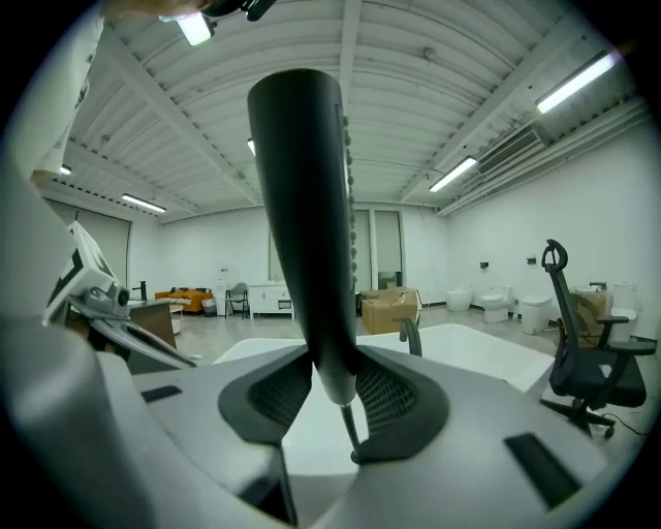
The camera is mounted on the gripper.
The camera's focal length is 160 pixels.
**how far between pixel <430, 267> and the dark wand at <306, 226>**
approx 15.1 ft

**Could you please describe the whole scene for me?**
This is a wide-angle view of a large room with white walls and a white beamed ceiling fitted with bright strip lights. A dark cylindrical object stands in the centre foreground, held near the gripper's dark jaws, with a white basin or tub behind it. Further back there are a cardboard box, several white toilets, a black office chair and some other furniture.

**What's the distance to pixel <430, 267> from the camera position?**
Roughly 12.5 ft.

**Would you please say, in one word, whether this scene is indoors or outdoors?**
Indoors

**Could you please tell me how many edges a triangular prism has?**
A triangular prism has nine edges.

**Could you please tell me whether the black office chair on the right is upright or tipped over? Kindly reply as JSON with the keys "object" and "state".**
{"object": "black office chair", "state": "upright"}

